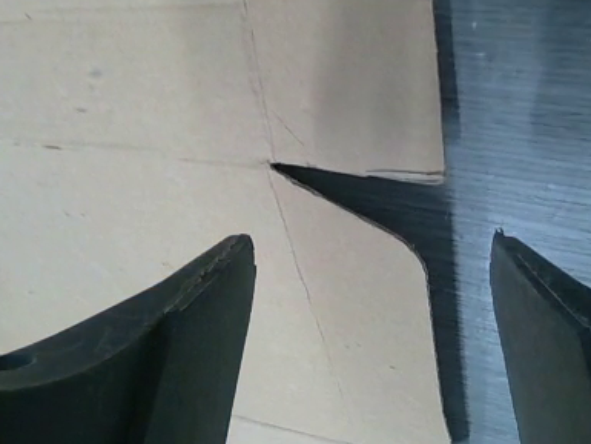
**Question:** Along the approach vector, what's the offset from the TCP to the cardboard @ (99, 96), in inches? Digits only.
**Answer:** 3.0

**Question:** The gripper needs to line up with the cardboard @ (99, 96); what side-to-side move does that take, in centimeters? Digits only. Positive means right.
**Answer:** -9.7

